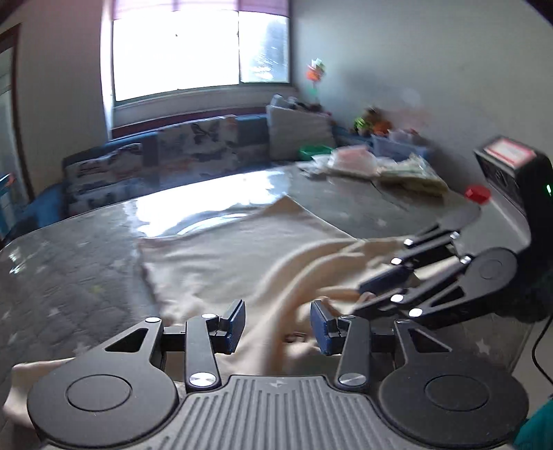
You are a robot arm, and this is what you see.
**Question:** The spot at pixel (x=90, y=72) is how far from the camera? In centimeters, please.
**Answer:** 118.6

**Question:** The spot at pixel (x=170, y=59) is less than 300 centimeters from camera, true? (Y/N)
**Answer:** Y

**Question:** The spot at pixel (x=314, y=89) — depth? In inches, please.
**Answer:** 83.3

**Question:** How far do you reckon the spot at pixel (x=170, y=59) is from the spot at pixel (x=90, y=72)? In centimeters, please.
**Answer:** 93.1

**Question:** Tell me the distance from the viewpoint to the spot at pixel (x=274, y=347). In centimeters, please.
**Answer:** 20.8

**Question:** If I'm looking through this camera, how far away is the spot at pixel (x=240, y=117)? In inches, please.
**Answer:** 67.9

